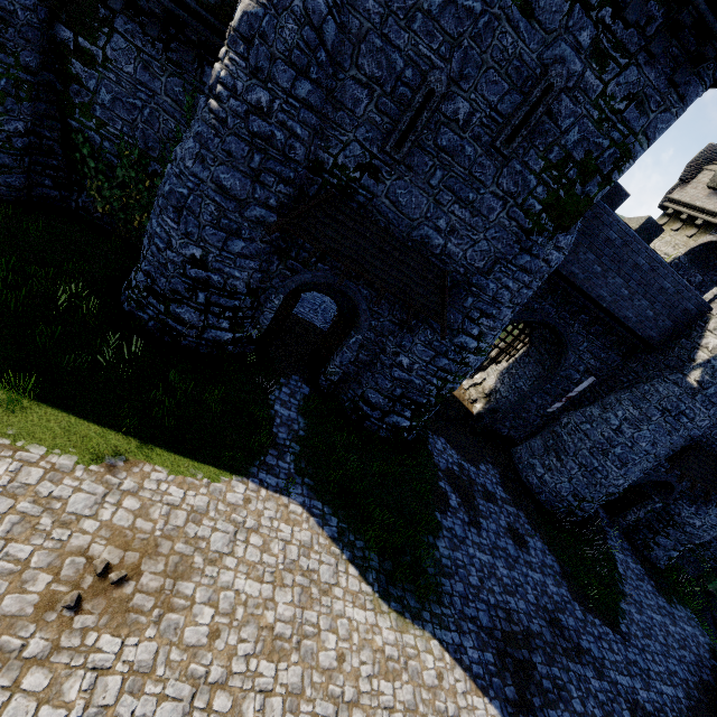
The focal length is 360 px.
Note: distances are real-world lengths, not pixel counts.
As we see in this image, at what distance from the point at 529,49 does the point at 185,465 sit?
12.7m

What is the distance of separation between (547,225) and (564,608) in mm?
13672

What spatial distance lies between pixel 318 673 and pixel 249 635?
5.35ft

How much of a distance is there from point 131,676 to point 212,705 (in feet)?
4.63

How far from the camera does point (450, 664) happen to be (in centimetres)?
891

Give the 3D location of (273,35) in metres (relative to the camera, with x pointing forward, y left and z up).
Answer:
(7.68, 1.81, 6.92)

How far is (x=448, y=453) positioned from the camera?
53.5ft

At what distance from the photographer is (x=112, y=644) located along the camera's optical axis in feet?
19.1

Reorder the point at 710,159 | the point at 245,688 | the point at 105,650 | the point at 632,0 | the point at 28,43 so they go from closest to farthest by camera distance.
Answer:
the point at 105,650
the point at 245,688
the point at 632,0
the point at 28,43
the point at 710,159

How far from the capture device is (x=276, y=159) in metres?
9.18

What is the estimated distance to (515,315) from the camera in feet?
53.0

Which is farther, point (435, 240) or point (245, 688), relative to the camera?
point (435, 240)

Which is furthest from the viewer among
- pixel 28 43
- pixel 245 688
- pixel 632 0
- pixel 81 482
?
pixel 28 43

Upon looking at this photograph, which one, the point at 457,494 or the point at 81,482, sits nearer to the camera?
the point at 81,482

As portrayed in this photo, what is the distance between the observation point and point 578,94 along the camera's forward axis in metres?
8.86

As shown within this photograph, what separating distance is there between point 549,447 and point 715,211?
44.8 feet

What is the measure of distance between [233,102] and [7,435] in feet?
28.0

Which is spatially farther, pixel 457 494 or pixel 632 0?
pixel 457 494

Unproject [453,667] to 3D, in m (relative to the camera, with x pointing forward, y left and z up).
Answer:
(8.90, -2.35, -7.66)

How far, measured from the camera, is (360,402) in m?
13.9

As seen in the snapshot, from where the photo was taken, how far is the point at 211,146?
8742 mm

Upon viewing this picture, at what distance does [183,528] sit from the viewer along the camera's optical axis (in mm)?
7613

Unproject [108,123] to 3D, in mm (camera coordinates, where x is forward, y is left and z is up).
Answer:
(11641, 8130, 7621)
